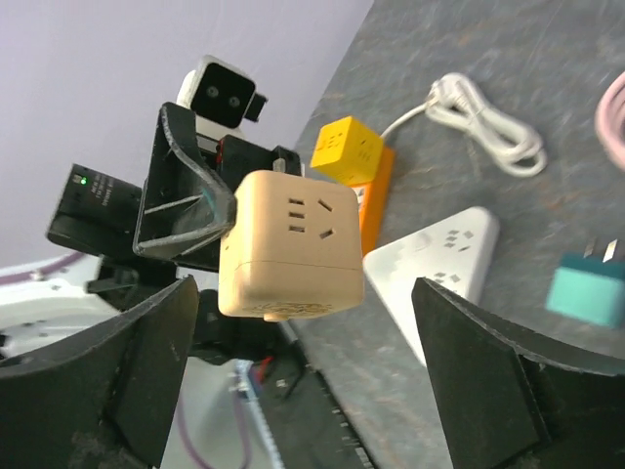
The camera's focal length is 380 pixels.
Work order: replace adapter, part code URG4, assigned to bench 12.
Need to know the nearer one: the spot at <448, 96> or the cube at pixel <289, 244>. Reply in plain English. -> Weighing the spot at <448, 96> against the cube at pixel <289, 244> for camera distance, the nearer is the cube at pixel <289, 244>.
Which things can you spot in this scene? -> I can see a peach cube-shaped socket, a yellow and orange block, a white power strip, a coiled white cable, a teal plug-like block, part of a pink cord and a black robot arm.
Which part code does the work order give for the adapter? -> The part code given for the adapter is URG4.
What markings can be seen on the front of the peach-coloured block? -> It has several dark, narrow slots like those of a power outlet.
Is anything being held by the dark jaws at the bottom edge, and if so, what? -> Nothing that I can see
